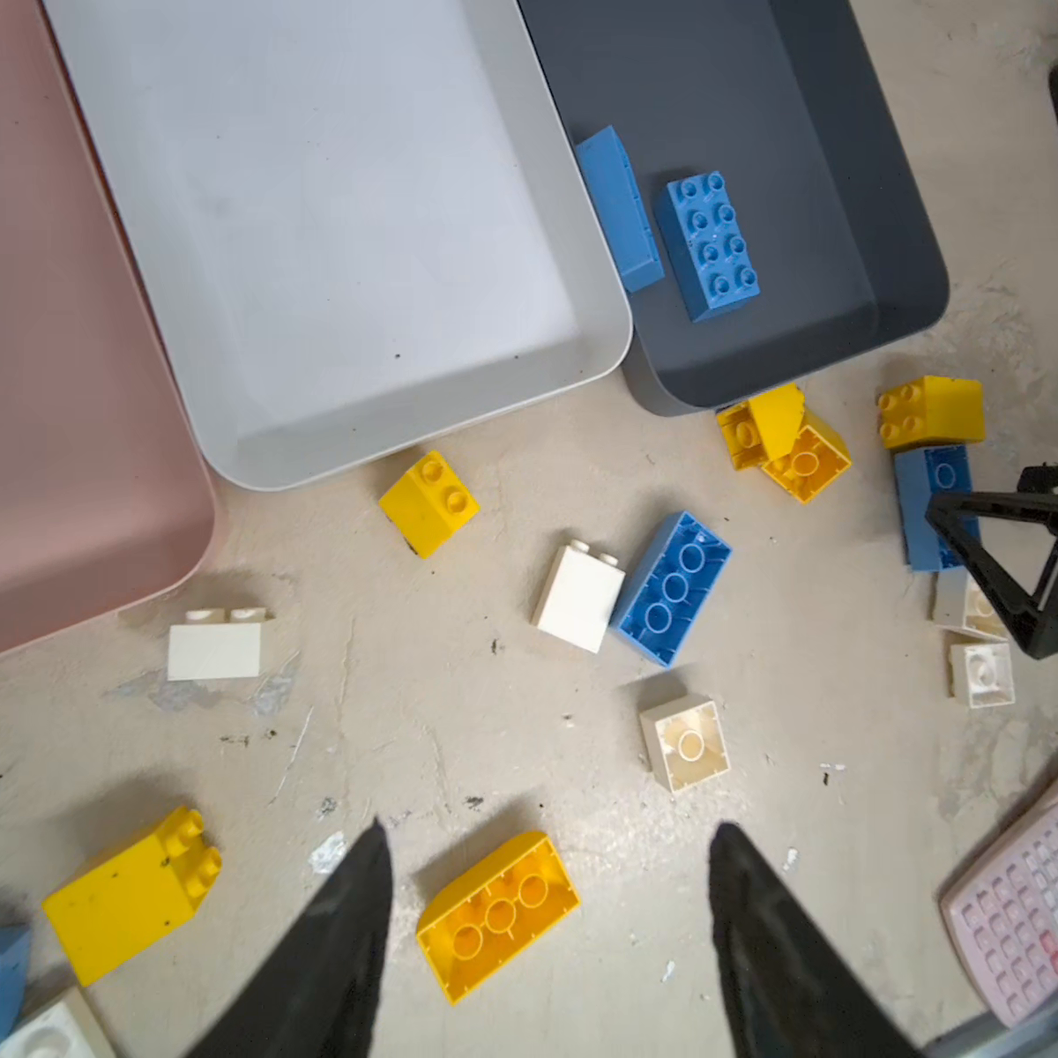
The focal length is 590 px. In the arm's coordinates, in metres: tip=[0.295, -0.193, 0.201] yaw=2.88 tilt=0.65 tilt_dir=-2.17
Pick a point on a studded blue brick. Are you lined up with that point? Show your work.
Studded blue brick: at (715, 273)
Going straight down, the gripper lands at: (443, 689)
Error right in the picture: about 0.129 m
Error up in the picture: about 0.192 m
Picture right, in the arm's axes = (cos(yaw), sin(yaw)) = (cos(2.88), sin(2.88)) = (-0.966, 0.259)
Picture up, in the arm's axes = (-sin(yaw), cos(yaw)) = (-0.259, -0.966)
Move = error right * picture right + error up * picture up = 0.129 * (-0.966, 0.259) + 0.192 * (-0.259, -0.966) = (-0.174, -0.152) m
New position = tip + move = (0.295, -0.193) + (-0.174, -0.152) = (0.121, -0.345) m
Distance to move = sqrt((-0.174)^2 + (-0.152)^2) = 0.231 m
Lined up (within 0.02 m)? 0.231 >= 0.02, so no
